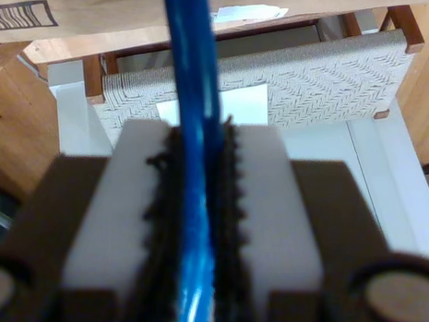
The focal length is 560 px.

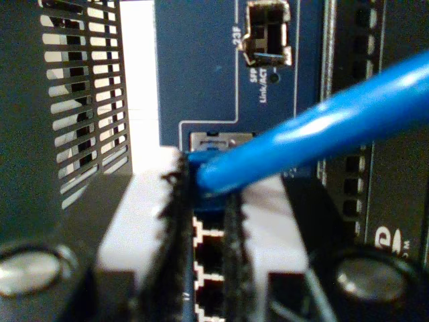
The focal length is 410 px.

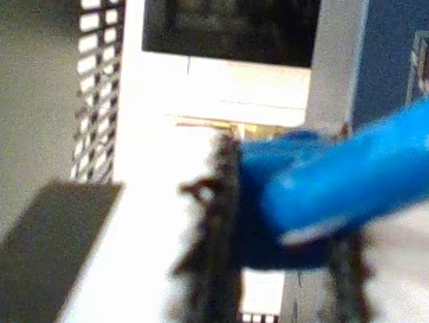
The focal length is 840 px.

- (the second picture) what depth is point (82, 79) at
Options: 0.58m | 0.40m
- 0.40m
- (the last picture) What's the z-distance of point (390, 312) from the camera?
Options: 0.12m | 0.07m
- 0.07m
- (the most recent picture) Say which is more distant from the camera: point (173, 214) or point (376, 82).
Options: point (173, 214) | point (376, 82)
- point (376, 82)
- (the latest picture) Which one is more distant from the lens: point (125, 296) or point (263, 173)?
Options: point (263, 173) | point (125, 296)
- point (263, 173)
